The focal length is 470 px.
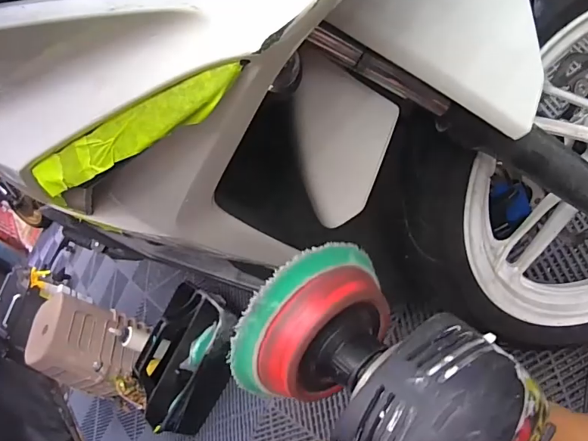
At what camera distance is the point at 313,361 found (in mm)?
199

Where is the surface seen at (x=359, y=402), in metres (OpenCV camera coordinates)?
(0.024, 0.067, 0.159)

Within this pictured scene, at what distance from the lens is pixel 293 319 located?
19.1 cm

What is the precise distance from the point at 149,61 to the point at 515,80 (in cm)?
21.5

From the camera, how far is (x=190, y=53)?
0.14 meters

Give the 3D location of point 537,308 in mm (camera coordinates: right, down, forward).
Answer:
(273, 110, 471)

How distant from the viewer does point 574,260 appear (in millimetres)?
620

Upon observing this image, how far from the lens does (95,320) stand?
1.21m

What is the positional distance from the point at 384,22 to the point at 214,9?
147 millimetres

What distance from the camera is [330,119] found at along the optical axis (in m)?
0.34

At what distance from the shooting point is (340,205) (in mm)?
380

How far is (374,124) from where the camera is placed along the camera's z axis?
33.1 cm

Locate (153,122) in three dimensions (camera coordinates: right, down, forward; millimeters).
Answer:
(-51, -35, 161)

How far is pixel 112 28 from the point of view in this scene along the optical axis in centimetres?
14.0
